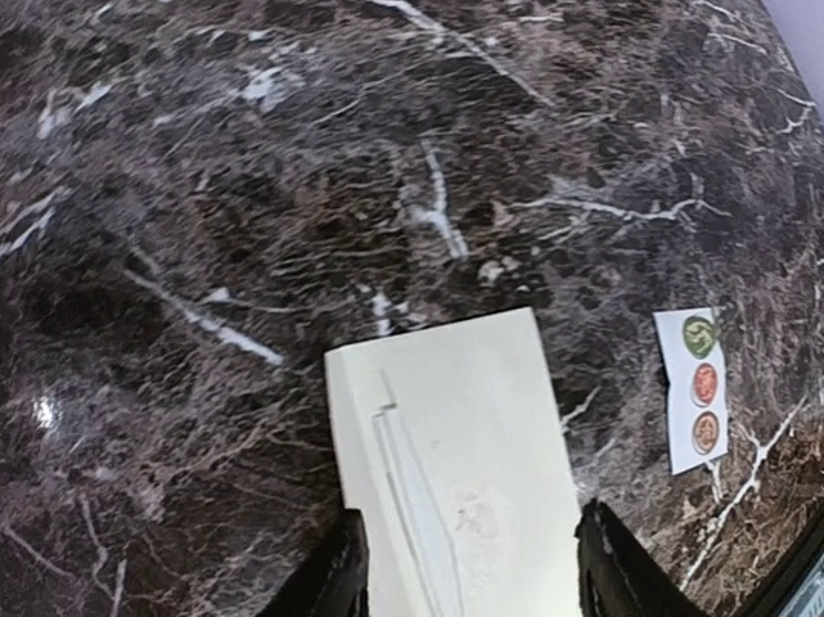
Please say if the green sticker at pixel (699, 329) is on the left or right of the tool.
right
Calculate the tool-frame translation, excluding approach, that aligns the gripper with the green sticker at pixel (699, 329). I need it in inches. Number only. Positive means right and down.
(6.6, 4.3)
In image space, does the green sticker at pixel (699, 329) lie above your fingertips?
yes
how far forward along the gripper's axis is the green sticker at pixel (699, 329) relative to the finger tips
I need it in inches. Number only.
9.5
